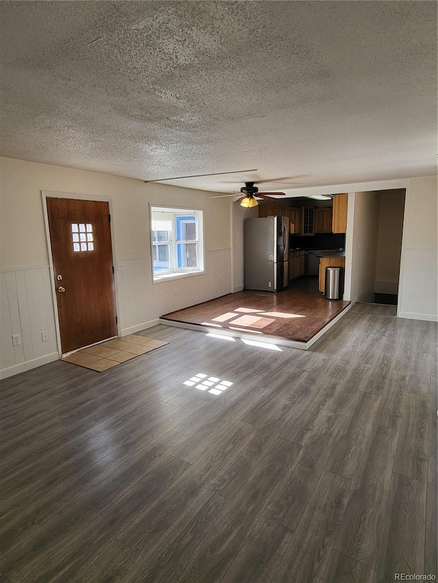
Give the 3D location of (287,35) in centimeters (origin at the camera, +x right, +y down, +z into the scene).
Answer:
(30, -113, 141)

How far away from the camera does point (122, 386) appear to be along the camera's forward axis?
3.48 metres

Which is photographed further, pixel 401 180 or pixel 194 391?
pixel 401 180

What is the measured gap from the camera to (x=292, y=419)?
2791mm

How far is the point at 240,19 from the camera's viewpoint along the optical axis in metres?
1.29

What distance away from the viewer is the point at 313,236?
1057 centimetres

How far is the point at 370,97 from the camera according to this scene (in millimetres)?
2098

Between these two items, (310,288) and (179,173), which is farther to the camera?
(310,288)

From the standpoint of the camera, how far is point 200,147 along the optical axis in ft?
10.8

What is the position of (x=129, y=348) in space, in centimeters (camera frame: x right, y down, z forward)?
(-130, 82, 462)

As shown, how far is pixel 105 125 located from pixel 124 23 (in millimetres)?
1353

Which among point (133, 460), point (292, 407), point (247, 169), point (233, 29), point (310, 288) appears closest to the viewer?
point (233, 29)

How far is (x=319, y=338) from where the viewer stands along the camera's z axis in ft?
15.8

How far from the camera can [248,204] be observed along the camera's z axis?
550cm

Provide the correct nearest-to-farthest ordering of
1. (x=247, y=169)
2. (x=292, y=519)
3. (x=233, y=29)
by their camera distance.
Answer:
(x=233, y=29)
(x=292, y=519)
(x=247, y=169)

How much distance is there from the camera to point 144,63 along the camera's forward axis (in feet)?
5.31

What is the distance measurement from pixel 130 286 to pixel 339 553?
4375 mm

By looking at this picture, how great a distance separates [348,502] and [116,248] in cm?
428

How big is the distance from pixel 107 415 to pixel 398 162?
4.54 meters

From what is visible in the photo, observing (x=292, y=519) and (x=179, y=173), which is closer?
(x=292, y=519)

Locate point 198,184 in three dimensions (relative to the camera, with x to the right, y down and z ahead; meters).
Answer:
(-0.38, -1.94, 5.82)

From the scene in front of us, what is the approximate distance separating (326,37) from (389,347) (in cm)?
403

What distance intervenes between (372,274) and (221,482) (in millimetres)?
8020
